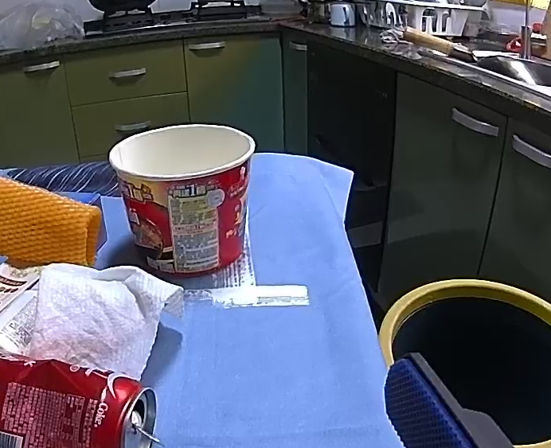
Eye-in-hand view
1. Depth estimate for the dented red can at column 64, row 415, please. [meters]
0.23 m, roughly.
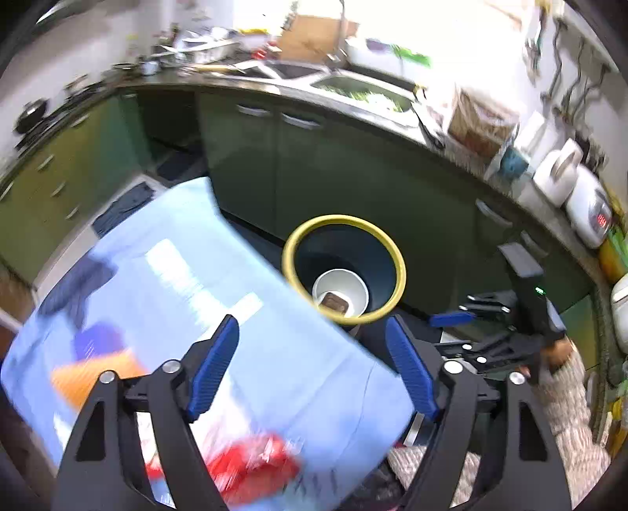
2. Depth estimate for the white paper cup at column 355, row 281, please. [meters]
0.60 m, roughly.
